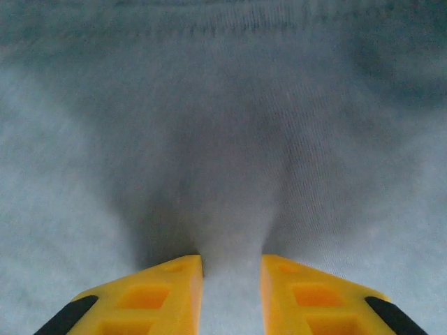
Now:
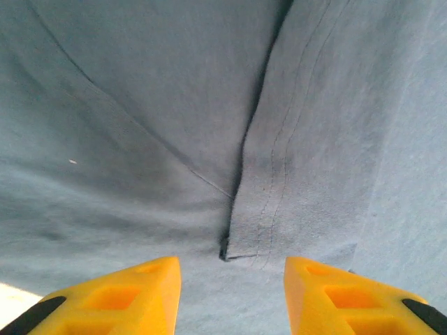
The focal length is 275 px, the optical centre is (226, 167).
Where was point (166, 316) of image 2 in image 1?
on the gripper
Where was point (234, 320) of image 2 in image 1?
out of view
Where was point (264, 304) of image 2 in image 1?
out of view
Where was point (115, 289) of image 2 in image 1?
on the gripper
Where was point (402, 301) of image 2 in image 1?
on the gripper
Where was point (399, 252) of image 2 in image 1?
out of view
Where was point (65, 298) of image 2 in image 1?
on the gripper
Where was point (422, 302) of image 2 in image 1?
on the gripper
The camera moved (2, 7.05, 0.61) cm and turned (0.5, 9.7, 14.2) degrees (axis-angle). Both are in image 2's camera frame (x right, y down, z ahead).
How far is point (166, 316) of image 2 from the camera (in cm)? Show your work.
In image 1: it moves with the camera, so can't triangulate
Estimated depth ≈ 7.5 cm
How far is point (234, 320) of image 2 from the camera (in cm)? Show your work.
In image 1: out of view, so can't triangulate
Estimated depth ≈ 17.8 cm
